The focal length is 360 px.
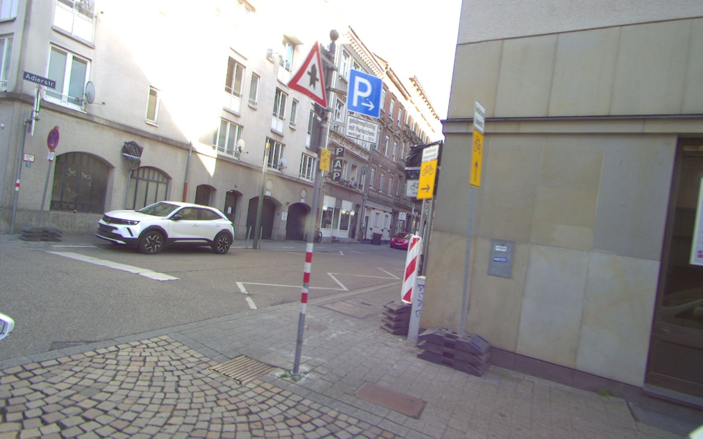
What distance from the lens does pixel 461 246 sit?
4707mm

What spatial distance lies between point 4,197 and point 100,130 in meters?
3.18

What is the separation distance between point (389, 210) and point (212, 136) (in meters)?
23.0

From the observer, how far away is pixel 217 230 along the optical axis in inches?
483

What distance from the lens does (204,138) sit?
15.3 meters

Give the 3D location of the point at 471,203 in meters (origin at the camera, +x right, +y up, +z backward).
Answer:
(1.54, 0.32, -4.68)

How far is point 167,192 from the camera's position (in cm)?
1423

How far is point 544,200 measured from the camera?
4.28m

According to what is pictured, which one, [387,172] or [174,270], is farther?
[387,172]

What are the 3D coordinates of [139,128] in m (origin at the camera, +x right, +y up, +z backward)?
(-7.55, 3.42, -12.77)

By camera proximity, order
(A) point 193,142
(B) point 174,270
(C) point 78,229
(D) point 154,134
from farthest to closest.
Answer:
(A) point 193,142
(D) point 154,134
(C) point 78,229
(B) point 174,270

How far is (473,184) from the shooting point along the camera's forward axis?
450cm

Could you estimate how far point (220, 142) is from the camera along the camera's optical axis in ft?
54.2

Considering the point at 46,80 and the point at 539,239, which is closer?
the point at 539,239

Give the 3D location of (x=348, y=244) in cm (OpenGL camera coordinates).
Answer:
(-37, -111, -2676)

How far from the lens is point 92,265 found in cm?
721

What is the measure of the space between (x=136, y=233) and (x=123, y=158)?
3977 mm

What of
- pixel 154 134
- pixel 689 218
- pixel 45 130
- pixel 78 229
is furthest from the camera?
pixel 154 134

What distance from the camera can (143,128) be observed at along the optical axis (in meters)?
12.9

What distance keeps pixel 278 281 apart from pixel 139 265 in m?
3.08

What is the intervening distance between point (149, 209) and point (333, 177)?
14046 mm

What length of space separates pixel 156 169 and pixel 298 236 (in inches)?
437

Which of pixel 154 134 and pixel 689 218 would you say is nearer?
pixel 689 218
